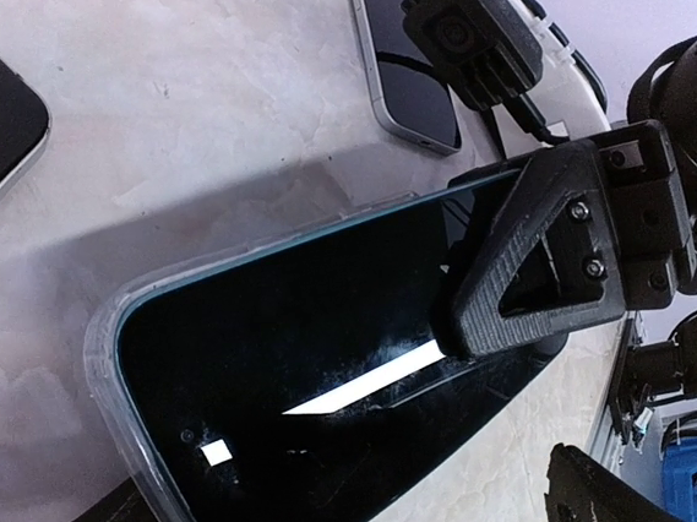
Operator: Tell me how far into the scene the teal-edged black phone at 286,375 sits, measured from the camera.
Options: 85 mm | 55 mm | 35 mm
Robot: 85 mm
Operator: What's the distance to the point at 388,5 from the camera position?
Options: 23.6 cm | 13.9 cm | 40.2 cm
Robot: 23.6 cm
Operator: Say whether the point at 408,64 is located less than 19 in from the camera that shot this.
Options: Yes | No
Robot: Yes
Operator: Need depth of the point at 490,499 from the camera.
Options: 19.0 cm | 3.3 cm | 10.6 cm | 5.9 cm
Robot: 19.0 cm
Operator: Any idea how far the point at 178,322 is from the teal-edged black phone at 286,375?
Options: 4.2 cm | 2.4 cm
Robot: 2.4 cm
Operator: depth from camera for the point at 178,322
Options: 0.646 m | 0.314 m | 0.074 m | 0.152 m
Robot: 0.074 m
